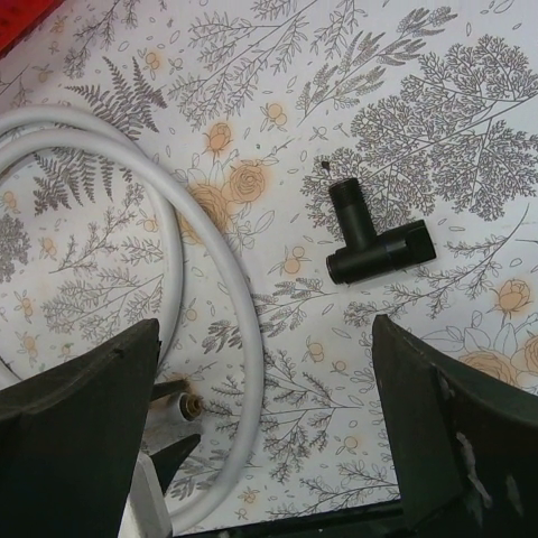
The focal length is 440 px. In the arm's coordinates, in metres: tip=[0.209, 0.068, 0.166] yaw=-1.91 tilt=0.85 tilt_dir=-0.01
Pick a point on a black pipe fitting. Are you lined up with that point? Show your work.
Black pipe fitting: at (370, 254)
Spot straight below the gripper: (344, 286)
Gap right in the image ~ 0.017 m
Gap up in the image ~ 0.021 m
Image right, in the arm's axes = (cos(yaw), sin(yaw)) = (cos(-1.91), sin(-1.91)) = (-0.333, -0.943)
Image up, in the arm's axes = (-sin(yaw), cos(yaw)) = (0.943, -0.333)
Move = gap right * image right + gap up * image up = 0.017 * (-0.333, -0.943) + 0.021 * (0.943, -0.333) = (0.014, -0.023) m
Target = tip + move = (0.209, 0.068) + (0.014, -0.023) = (0.223, 0.045) m
Distance to move = sqrt(0.014**2 + (-0.023)**2) = 0.027 m
Lined up (within 0.02 m)? 0.027 >= 0.02, so no
